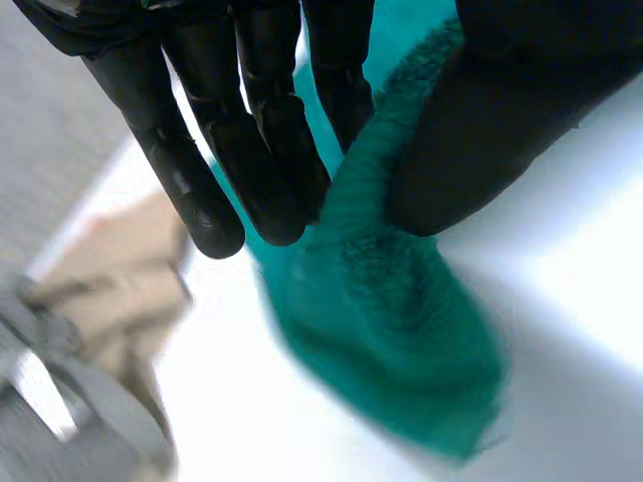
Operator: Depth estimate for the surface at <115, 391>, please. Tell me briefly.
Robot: Roughly 10.7in from the viewpoint.
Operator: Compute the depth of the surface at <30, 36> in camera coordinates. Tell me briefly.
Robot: Around 21.5in.
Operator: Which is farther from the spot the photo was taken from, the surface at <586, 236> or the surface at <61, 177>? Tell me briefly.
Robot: The surface at <61, 177> is the farther one.
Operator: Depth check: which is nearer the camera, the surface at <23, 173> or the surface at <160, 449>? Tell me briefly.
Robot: The surface at <160, 449>, by the look of it.
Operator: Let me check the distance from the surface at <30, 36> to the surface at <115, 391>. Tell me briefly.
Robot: Somewhere around 21.5in.
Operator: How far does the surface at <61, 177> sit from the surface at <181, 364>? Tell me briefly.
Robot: Around 19.5in, point to point.
